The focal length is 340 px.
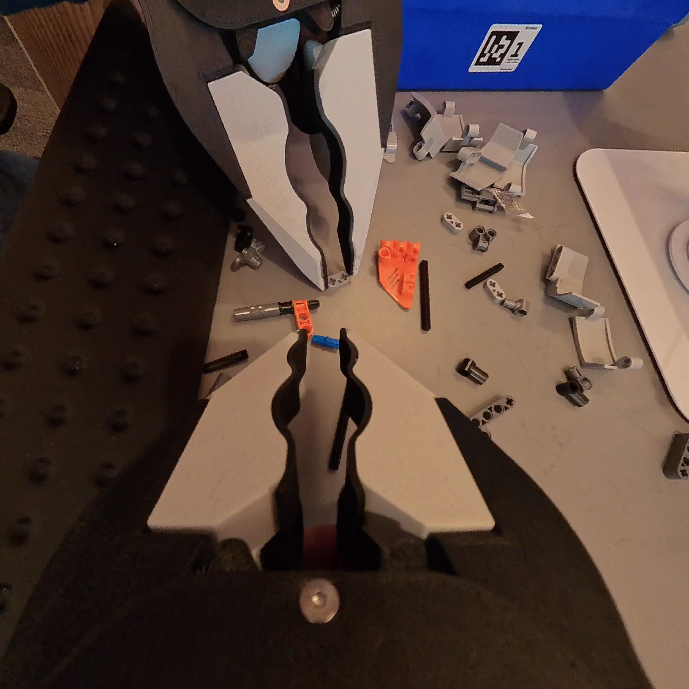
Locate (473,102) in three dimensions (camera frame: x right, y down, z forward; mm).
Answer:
(101, -190, 292)

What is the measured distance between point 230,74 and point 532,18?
0.784 ft

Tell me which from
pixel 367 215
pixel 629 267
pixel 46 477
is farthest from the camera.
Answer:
pixel 629 267

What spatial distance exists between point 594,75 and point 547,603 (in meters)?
0.41

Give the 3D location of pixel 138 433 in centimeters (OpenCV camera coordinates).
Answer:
(-8.7, 3.8, 13.6)

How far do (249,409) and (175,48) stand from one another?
0.12 m

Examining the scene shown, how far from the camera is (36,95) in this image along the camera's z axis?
113.5 cm

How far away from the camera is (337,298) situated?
0.20 m

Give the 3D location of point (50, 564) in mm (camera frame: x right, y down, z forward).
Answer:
(-50, 38, 52)

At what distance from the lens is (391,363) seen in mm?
110

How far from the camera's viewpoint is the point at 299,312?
186 mm

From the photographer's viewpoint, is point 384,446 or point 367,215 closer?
point 384,446

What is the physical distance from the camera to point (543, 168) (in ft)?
0.92

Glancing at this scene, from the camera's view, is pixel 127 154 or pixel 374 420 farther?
pixel 127 154

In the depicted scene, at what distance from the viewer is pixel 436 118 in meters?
0.24

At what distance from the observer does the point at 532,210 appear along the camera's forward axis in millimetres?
261

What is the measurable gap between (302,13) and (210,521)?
0.17 meters

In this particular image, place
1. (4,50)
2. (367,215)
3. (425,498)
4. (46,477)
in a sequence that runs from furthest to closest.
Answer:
(4,50) > (367,215) > (46,477) > (425,498)

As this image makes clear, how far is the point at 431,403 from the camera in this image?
9.4 centimetres

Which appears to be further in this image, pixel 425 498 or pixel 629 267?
pixel 629 267

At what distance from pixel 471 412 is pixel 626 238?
0.614 ft

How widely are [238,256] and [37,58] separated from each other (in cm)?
61.4

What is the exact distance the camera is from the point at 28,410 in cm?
12.9
